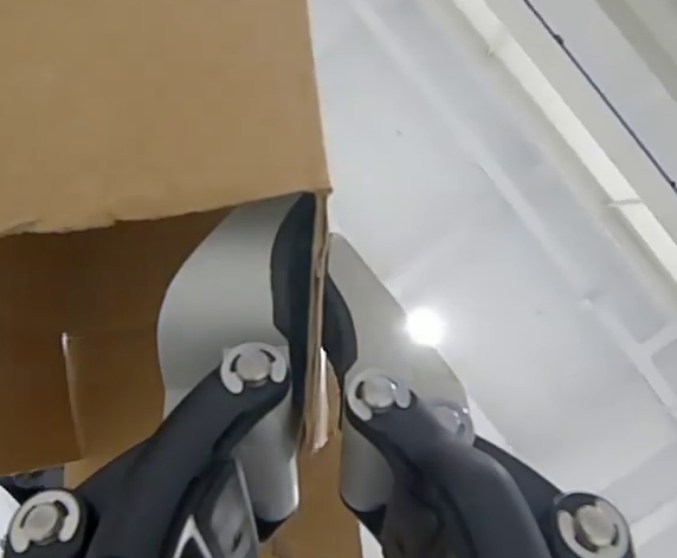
Operator: Under 7.6 m from the camera, pixel <494, 413>? (Y/N)
Robot: Y
Operator: Which one is more in the foreground, pixel <289, 372> or pixel <488, 137>?
Robot: pixel <289, 372>
Operator: Find the distance between pixel <457, 277> and the camera. Use m.
Robot: 5.0 m
Operator: I'd like the distance from the camera to pixel <543, 281>. Use m.
Robot: 5.0 m
